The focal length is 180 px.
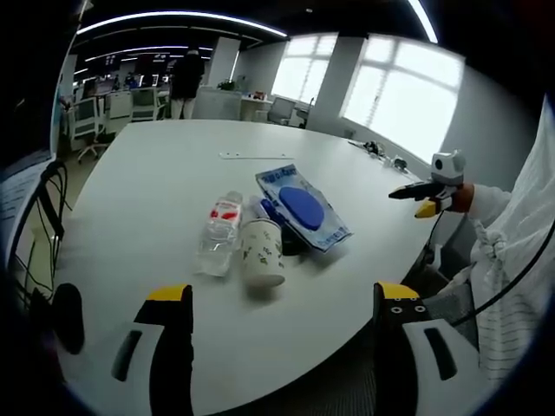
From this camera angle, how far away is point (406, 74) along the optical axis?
5.362ft

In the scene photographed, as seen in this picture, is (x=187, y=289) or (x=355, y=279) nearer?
(x=187, y=289)

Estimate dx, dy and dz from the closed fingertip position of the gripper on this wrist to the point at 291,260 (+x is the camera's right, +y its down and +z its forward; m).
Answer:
(0.018, 0.042, 0.180)

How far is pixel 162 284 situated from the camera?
0.197 metres

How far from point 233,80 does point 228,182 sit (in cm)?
649.7

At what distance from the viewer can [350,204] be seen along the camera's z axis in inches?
21.25

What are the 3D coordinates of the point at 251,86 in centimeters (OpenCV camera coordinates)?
(-97.1, -377.2, 478.8)

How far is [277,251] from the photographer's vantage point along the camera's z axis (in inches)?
9.47

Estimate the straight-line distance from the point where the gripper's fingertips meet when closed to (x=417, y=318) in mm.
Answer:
95

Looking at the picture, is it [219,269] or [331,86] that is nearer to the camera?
[219,269]

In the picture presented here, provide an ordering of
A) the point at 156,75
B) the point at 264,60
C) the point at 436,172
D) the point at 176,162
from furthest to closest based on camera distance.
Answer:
the point at 264,60
the point at 156,75
the point at 176,162
the point at 436,172

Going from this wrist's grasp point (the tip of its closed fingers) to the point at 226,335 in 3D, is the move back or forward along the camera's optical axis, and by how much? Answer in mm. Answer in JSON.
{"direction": "forward", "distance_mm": 49}

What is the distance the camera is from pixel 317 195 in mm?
404

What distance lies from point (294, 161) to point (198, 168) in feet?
1.205

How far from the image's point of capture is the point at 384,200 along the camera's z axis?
25.87 inches

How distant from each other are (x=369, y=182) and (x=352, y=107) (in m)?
2.457

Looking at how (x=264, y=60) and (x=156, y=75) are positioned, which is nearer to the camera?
(x=156, y=75)

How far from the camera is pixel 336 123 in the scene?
9.269 ft

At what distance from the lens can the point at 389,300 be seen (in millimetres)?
78

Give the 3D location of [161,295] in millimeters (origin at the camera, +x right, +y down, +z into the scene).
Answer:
(-66, 49, 75)

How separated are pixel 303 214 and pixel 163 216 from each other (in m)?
0.271

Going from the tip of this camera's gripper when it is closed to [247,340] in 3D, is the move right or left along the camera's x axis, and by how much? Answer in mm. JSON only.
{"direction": "left", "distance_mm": 41}

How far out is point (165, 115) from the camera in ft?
7.098

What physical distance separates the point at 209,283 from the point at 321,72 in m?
3.955

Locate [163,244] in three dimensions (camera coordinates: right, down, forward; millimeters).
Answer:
(-195, 63, 249)

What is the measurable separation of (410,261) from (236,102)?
1.780 m

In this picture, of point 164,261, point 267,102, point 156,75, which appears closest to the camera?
point 164,261
